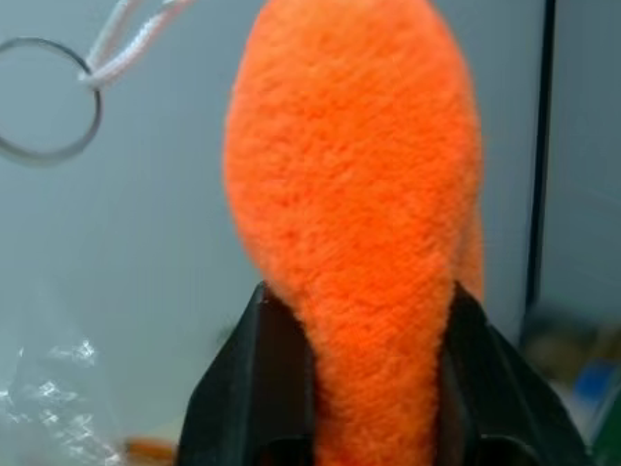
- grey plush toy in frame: 0.
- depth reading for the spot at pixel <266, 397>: 0.06 m.
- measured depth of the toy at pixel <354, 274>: 0.07 m.
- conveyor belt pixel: No conveyor belt in view.
